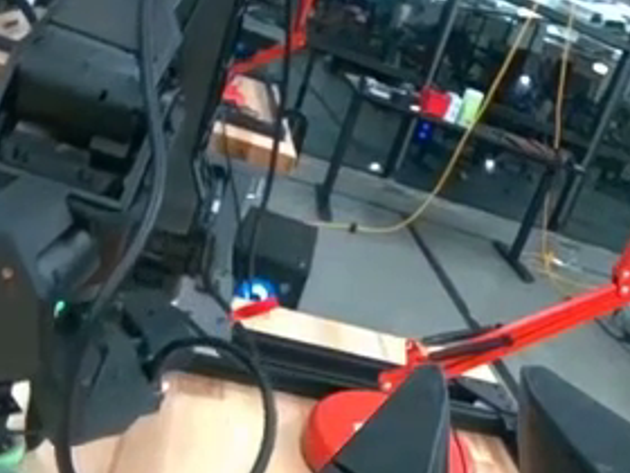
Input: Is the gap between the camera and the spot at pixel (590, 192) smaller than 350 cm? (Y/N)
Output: N
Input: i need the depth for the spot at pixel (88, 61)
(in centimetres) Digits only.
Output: 36.8
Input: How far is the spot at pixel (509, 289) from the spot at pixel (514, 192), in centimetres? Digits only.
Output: 104.7
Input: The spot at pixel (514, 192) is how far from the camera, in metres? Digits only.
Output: 5.078
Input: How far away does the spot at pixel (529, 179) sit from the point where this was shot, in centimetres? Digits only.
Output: 504.9
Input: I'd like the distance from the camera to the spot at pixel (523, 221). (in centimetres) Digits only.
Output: 507.4
